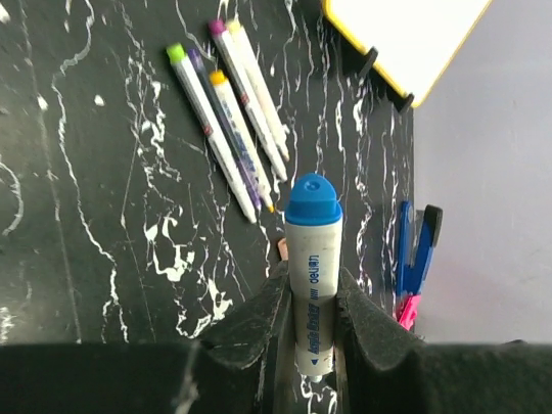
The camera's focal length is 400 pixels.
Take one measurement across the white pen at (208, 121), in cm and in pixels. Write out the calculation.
Real span: about 12.8 cm
Edge pixels: (172, 45), (255, 220)
Apparent span = sqrt((255 - 172)^2 + (220 - 45)^2) = 194 px
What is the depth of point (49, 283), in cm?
17.9
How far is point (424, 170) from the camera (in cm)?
72.0
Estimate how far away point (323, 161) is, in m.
0.403
